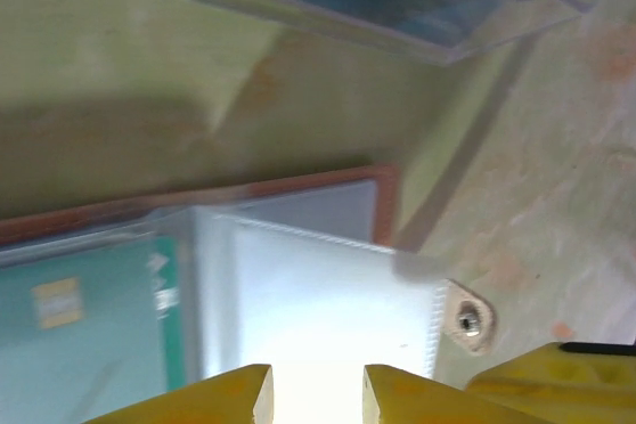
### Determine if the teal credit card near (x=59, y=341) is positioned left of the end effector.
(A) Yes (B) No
A

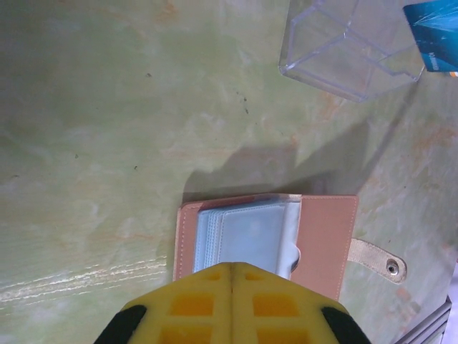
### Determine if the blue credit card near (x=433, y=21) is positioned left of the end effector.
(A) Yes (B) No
B

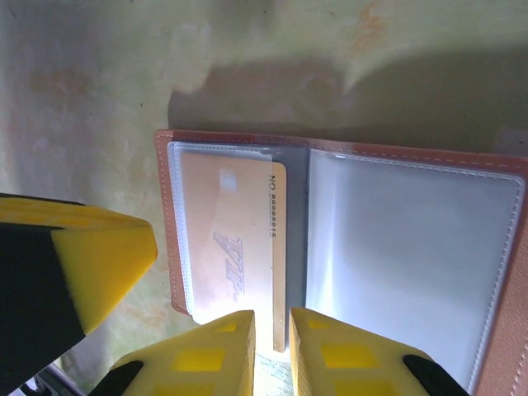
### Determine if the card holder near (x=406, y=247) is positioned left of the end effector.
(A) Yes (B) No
B

